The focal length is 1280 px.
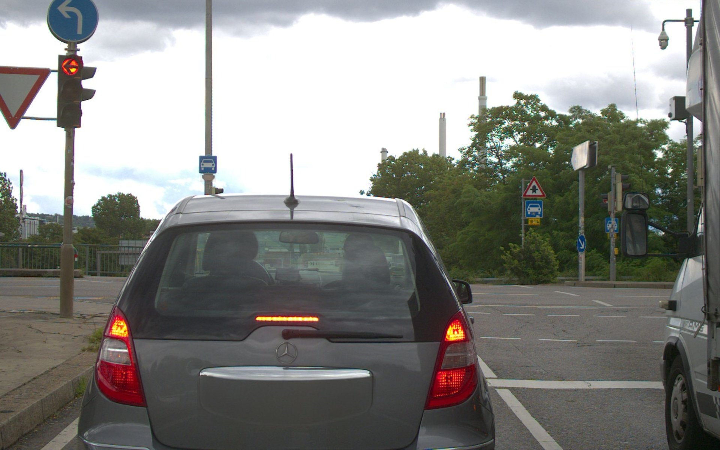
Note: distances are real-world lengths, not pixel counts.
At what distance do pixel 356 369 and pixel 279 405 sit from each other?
0.33 meters

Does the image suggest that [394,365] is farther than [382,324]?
No

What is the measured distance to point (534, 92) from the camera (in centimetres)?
7441

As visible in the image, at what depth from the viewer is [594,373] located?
1238 cm

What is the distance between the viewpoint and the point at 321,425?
5223 millimetres

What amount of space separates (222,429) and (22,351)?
23.7 ft

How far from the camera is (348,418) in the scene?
5.04 meters

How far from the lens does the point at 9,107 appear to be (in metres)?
15.1

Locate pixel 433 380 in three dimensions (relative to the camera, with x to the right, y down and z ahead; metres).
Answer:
(0.30, 0.63, 5.14)

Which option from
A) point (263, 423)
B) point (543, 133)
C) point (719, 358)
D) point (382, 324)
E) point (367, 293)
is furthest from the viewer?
point (543, 133)

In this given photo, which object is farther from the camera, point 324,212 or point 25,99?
point 25,99

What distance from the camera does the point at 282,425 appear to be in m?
5.21

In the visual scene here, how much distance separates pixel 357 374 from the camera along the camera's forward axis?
16.7ft

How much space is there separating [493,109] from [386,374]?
7204 cm

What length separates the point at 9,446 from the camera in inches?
299

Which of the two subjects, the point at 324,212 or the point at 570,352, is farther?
the point at 570,352

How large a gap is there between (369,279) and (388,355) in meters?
0.32

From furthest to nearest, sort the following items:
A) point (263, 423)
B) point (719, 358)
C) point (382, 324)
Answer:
point (719, 358)
point (382, 324)
point (263, 423)

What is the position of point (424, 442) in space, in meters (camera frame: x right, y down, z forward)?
(0.27, 0.88, 5.13)

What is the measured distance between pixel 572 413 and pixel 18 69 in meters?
8.48

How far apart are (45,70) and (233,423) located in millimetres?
11058

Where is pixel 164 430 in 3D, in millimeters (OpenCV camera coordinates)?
(-763, 826, 5082)

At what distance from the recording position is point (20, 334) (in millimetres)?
13367
